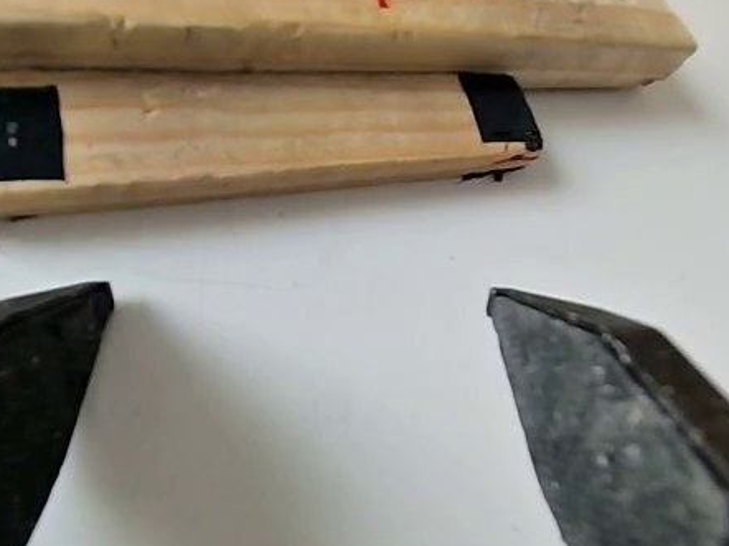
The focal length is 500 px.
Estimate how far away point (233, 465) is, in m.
0.093
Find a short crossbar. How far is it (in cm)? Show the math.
Location: (216, 142)
Opposite edges: (223, 76), (230, 196)
Size in pixels = sqrt((230 - 223)**2 + (196 - 76)**2) = 120 px
Actual size ~ 2.6 cm
Depth = focal length * actual size / size in pixels = 500 * 2.6 / 120 = 10.8 cm
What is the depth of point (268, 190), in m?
0.113
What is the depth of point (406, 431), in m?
0.104
